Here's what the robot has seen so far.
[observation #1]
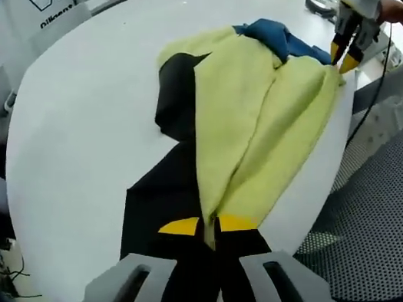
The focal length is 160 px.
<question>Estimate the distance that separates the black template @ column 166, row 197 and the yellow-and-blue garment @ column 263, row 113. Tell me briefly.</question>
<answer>They're about 12.7 cm apart.</answer>
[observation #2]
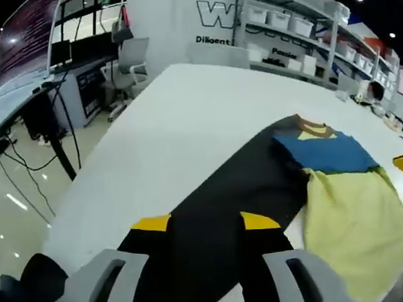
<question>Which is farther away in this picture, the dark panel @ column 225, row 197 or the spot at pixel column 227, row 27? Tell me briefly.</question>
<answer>The spot at pixel column 227, row 27, I'd say.</answer>
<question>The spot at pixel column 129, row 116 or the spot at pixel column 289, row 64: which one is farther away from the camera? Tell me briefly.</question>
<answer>The spot at pixel column 289, row 64, I'd say.</answer>
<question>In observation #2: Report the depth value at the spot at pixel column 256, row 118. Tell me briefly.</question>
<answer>It's 36.5 cm away.</answer>
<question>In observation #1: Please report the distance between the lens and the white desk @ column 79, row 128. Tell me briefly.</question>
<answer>Close to 17.8 cm.</answer>
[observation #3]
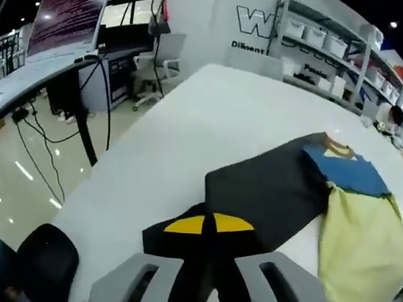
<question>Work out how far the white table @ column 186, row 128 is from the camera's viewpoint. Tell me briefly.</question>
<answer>Around 29.8 cm.</answer>
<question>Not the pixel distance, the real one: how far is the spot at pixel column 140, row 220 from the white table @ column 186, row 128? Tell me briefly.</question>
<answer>Around 19.0 cm.</answer>
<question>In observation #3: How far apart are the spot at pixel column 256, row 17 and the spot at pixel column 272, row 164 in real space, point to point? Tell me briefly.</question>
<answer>About 269.5 cm.</answer>
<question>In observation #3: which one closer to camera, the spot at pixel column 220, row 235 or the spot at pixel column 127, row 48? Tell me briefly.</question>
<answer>The closer one is the spot at pixel column 220, row 235.</answer>
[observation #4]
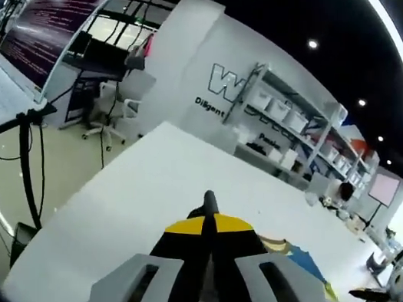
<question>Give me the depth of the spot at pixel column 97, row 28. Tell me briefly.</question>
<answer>225.0 cm.</answer>
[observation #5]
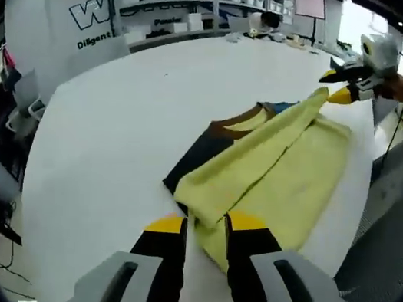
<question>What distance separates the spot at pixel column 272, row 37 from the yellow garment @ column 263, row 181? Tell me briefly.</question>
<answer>Around 148.2 cm.</answer>
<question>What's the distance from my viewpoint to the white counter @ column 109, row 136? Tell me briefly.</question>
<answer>Its depth is about 27.3 cm.</answer>
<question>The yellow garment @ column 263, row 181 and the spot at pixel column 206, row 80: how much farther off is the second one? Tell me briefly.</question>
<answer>22.3 cm farther.</answer>
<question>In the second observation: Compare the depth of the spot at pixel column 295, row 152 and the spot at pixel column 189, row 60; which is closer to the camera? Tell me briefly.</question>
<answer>The spot at pixel column 295, row 152 is closer to the camera.</answer>
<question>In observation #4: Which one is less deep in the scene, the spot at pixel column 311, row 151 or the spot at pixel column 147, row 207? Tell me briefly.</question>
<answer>The spot at pixel column 147, row 207.</answer>
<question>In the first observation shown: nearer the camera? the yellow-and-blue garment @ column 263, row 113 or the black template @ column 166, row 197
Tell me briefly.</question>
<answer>Looks like the black template.</answer>
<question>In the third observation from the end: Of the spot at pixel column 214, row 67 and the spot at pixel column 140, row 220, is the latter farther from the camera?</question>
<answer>No</answer>
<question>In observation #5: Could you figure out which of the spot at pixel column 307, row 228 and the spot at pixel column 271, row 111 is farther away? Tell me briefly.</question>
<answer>That's the spot at pixel column 271, row 111.</answer>
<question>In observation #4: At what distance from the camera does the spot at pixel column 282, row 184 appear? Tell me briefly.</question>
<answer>The depth is 107.3 cm.</answer>
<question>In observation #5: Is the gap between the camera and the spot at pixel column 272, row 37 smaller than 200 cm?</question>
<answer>Yes</answer>
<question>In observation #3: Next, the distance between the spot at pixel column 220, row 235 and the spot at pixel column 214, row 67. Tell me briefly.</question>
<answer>Roughly 97.3 cm.</answer>
